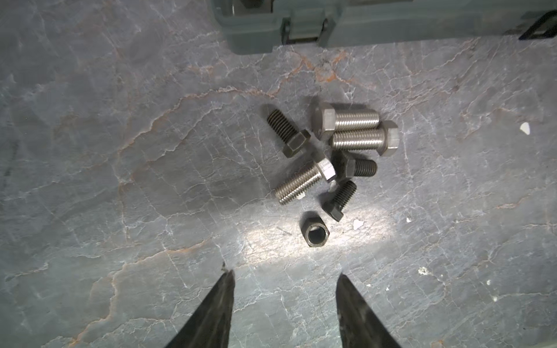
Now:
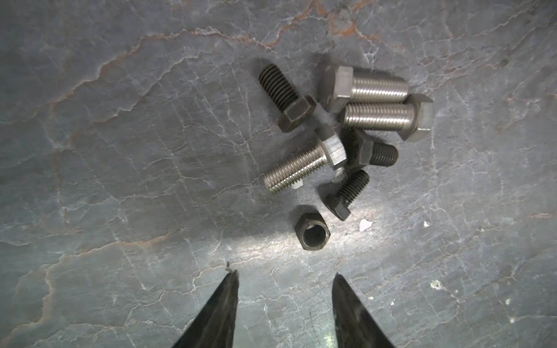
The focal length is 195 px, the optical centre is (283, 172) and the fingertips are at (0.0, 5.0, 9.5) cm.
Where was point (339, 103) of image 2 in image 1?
[327, 133]
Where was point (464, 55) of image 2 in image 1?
[423, 86]
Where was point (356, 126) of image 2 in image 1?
[342, 148]
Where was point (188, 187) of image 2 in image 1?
[217, 204]
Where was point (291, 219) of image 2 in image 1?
[298, 223]
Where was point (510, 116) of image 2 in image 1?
[467, 128]
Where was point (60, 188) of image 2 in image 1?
[123, 212]
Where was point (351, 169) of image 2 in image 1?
[341, 181]
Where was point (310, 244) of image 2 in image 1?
[314, 242]
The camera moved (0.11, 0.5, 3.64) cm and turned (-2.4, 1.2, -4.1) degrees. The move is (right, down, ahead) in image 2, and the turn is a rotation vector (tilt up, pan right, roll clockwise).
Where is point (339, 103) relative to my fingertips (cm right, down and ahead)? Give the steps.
Same point in image 1: (327, 133)
Lens distortion: small
With the camera's turn undone = (327, 133) rotated by (2.4, -1.2, 4.1) degrees = (326, 128)
Disparity in y = 128 - 103 = 25 px
Pixels from centre = 128 - 172 = -44 px
Depth = (focal length · move down - pixels from centre · move ahead) / disparity = (195 · 0.5 - (-44) · 3.64) / 25 = (97.5 - (-160.16)) / 25 = 257.66 / 25 = 10.3 cm
Right of the camera ≈ 3.0 cm
Down from the camera ≈ -3.4 cm
Offset = (right, down, depth) - fingertips = (3.0, -3.4, 10.3) - (0.0, 5.0, 9.5) = (3.0, -8.4, 0.8) cm
Between the fingers? no
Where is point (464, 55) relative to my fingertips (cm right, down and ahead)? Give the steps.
Same point in image 1: (423, 86)
Lens distortion: small
With the camera's turn undone = (423, 86) rotated by (2.4, -1.2, 4.1) degrees = (425, 88)
Disparity in x = 425 - 464 = -39 px
Pixels from centre = 425 - 283 = 142 px
Depth = (focal length · move right - pixels from centre · move ahead) / disparity = (195 · 0.11 - 142 · 3.64) / (-39) = (21.45 - 516.88) / (-39) = -495.43 / (-39) = 12.7 cm
Right of the camera ≈ 11.8 cm
Down from the camera ≈ -7.1 cm
Offset = (right, down, depth) - fingertips = (11.8, -7.1, 12.7) - (0.0, 5.0, 9.5) = (11.8, -12.1, 3.2) cm
Between the fingers? no
